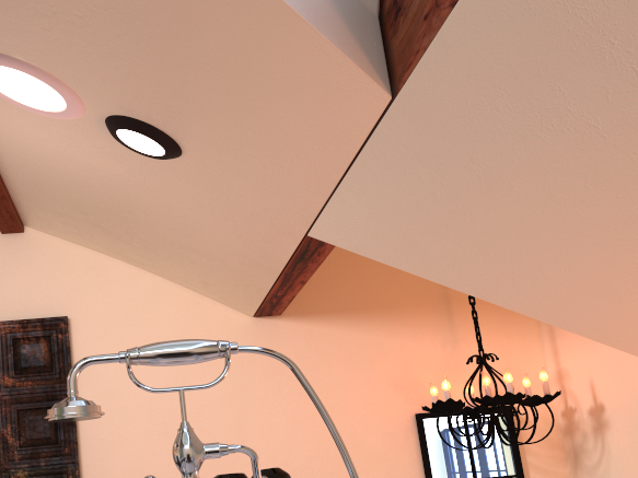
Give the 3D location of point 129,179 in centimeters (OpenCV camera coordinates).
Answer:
(-63, -20, 320)

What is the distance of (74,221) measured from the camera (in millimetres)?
4008

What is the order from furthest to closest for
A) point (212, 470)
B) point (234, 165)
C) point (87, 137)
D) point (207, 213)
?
point (212, 470) → point (207, 213) → point (87, 137) → point (234, 165)

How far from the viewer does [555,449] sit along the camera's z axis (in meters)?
4.52

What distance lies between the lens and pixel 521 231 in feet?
6.53

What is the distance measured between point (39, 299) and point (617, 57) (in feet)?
11.0

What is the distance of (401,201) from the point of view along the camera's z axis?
232 cm

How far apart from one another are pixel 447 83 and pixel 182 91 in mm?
804

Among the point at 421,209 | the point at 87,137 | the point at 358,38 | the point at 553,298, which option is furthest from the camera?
the point at 87,137

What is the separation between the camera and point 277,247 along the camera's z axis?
128 inches

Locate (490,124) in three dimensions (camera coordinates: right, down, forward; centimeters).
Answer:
(31, -21, 179)

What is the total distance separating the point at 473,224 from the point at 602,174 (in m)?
0.50

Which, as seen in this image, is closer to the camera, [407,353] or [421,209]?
[421,209]

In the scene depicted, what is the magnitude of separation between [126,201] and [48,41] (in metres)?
1.15

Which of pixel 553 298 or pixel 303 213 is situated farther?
pixel 303 213

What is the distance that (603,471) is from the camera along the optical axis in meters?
4.17

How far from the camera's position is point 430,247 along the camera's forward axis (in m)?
2.38

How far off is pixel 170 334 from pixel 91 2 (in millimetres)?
2445

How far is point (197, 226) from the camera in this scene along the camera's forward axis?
135 inches

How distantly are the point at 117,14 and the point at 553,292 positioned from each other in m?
1.11

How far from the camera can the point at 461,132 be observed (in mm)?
1892

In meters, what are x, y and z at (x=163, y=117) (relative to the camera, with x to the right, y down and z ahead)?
(-0.41, -0.32, 2.58)
